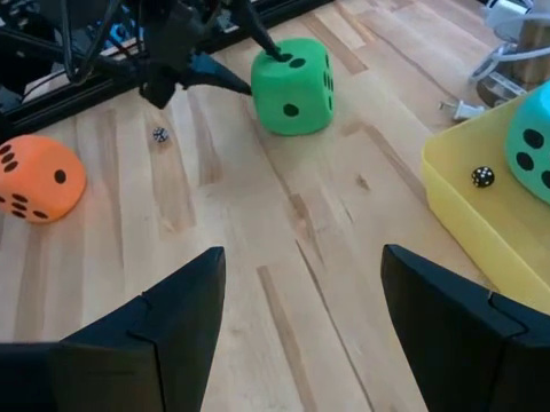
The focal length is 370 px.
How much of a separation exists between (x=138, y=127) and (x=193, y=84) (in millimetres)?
179

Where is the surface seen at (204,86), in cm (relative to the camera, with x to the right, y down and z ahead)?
(-10.5, -17.8, 55.7)

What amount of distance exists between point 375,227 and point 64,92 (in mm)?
567

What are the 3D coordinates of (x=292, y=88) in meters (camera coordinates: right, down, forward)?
(0.018, -0.120, 0.383)

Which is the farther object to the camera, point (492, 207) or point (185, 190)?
point (185, 190)

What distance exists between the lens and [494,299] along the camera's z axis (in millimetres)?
72

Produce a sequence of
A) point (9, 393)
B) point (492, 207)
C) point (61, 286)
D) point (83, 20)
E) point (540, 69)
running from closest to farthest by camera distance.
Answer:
point (9, 393) < point (83, 20) < point (492, 207) < point (540, 69) < point (61, 286)

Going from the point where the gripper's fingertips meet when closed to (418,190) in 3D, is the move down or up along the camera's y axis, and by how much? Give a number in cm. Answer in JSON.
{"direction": "up", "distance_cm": 3.3}

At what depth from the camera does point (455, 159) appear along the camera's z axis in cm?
31.6

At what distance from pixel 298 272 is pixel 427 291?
10.09 inches

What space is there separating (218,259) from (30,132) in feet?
2.156

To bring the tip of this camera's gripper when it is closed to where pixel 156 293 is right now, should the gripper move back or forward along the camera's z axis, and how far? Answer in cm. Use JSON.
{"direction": "back", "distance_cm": 3.3}

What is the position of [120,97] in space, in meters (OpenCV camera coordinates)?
(-0.250, -0.176, 0.604)

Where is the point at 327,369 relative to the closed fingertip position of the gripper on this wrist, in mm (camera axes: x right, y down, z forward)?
(28, 104, 170)

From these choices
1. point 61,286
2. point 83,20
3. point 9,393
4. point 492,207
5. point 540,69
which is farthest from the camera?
point 61,286

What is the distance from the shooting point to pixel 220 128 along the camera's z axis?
484 mm

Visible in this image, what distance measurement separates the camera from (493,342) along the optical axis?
61 millimetres

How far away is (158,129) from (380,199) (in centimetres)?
31.6

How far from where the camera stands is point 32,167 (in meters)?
0.418

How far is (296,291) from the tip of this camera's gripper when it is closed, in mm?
221

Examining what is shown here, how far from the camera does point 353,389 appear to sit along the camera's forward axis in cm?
26.7

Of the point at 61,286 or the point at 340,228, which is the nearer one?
the point at 340,228

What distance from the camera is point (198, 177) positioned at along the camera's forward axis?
44.0cm

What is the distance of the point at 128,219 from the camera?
42.9 cm

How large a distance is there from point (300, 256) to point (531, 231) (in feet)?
0.625

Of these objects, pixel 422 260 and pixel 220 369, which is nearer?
pixel 422 260

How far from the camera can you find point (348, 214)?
0.355 m
